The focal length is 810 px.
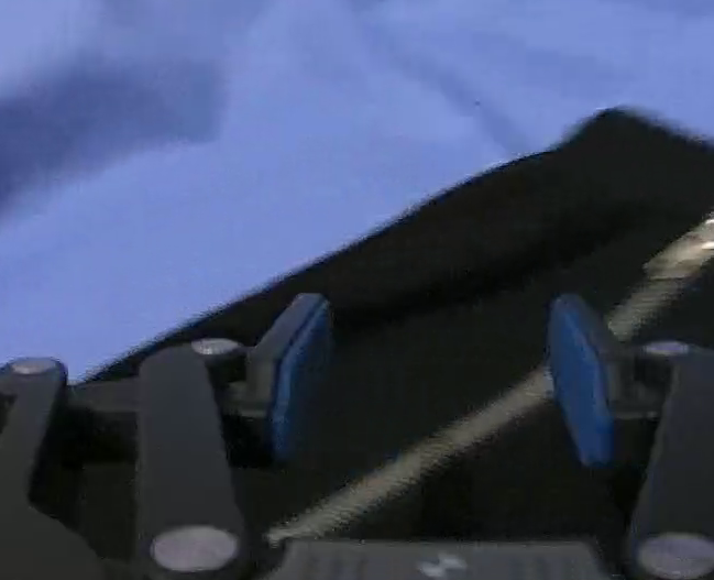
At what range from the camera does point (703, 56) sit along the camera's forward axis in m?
0.256

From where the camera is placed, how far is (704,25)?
262 mm

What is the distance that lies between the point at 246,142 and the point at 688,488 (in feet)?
0.941

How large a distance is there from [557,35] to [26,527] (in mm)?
275

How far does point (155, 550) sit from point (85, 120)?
1.100 ft

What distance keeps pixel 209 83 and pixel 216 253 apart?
0.315 feet

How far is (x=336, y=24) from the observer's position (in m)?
0.342

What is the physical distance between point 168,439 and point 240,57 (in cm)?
30.4

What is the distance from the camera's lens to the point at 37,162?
1.203 ft

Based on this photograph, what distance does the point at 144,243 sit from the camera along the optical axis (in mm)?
323

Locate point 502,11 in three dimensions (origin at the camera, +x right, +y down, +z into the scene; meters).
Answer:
(0.057, -0.109, 0.307)

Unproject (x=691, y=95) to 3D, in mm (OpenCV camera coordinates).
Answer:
(111, -62, 252)

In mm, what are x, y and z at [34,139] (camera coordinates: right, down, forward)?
(-153, -65, 364)

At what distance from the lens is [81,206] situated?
1.140 feet

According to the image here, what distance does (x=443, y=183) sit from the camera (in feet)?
0.932

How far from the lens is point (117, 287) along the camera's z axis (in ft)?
1.035

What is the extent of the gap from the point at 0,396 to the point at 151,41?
0.303 m

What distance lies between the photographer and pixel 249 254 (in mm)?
300
